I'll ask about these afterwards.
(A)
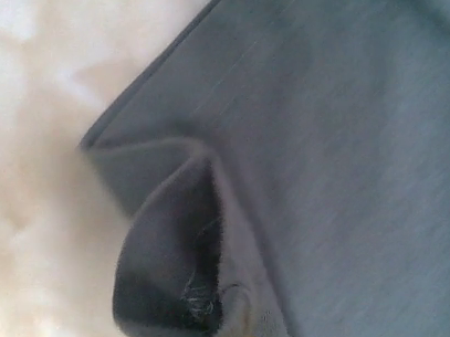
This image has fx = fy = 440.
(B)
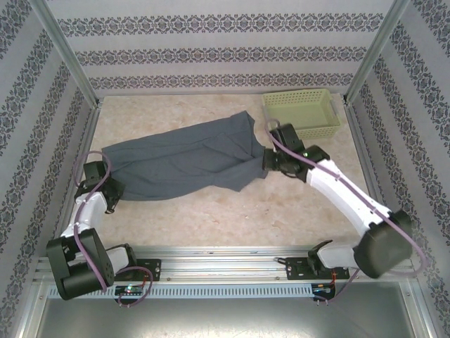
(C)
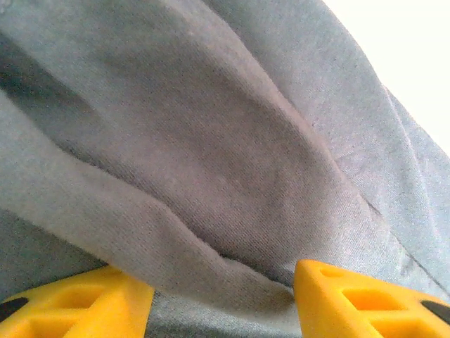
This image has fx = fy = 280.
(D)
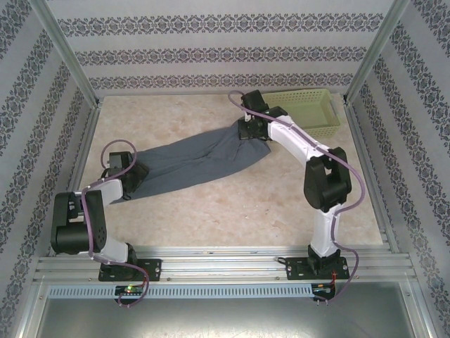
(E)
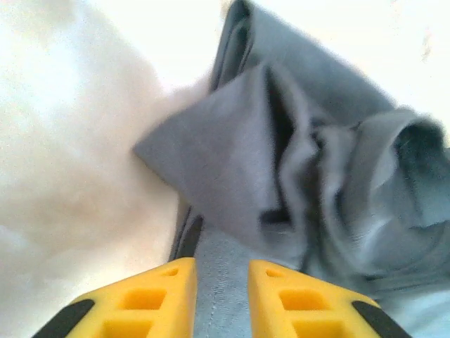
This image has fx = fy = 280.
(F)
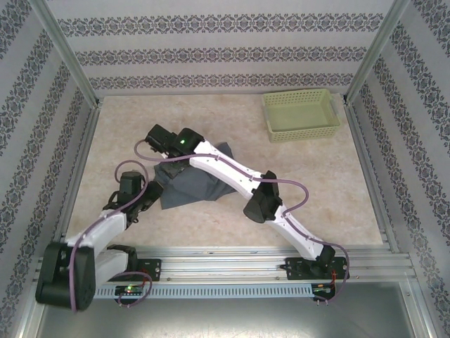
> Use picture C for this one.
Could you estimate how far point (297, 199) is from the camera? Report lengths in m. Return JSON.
{"value_m": 0.110}
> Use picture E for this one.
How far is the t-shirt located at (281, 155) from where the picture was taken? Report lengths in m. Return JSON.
{"value_m": 0.117}
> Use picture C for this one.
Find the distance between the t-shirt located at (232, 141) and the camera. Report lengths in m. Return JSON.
{"value_m": 0.099}
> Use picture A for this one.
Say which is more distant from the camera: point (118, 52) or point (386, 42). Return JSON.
{"value": "point (386, 42)"}
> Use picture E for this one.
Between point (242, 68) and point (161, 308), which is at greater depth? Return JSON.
{"value": "point (242, 68)"}
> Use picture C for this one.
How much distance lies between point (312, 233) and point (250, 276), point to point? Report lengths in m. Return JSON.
{"value_m": 0.036}
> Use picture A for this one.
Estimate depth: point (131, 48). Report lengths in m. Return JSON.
{"value_m": 0.122}
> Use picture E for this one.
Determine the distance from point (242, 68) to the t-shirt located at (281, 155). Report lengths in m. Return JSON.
{"value_m": 0.045}
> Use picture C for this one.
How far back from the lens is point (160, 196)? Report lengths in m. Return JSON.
{"value_m": 0.085}
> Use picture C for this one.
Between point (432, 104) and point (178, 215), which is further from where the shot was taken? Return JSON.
{"value": "point (432, 104)"}
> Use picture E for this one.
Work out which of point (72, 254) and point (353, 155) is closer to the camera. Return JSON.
{"value": "point (72, 254)"}
